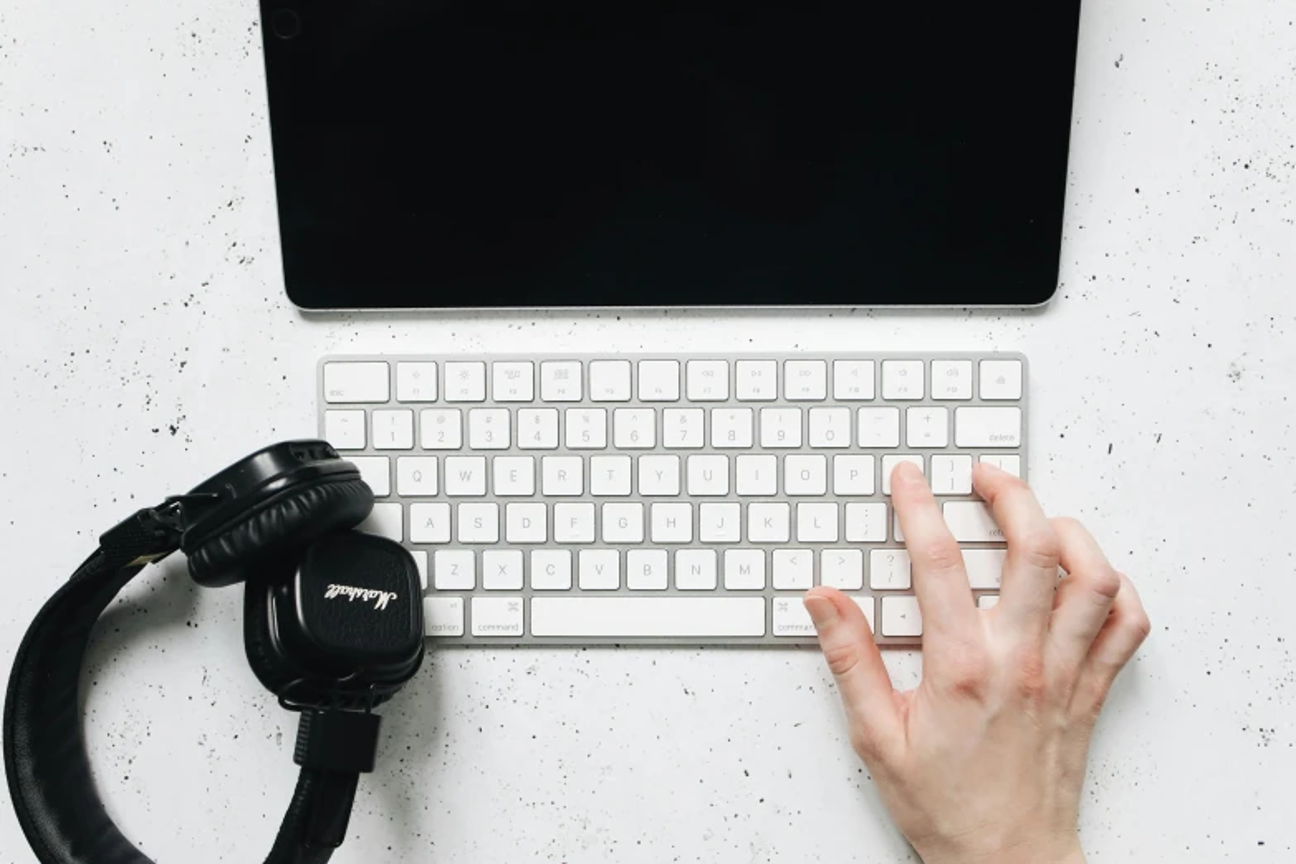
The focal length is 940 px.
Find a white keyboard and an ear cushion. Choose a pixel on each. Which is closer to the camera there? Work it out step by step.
White keyboard: at (671, 487), depth ≈ 37.7 cm
Ear cushion: at (278, 528), depth ≈ 32.6 cm
Comparison: 32.6 < 37.7
Answer: ear cushion
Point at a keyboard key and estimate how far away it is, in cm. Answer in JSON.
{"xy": [648, 618], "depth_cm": 37.8}
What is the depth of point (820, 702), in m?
0.385
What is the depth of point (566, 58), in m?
0.363
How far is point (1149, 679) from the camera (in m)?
0.384
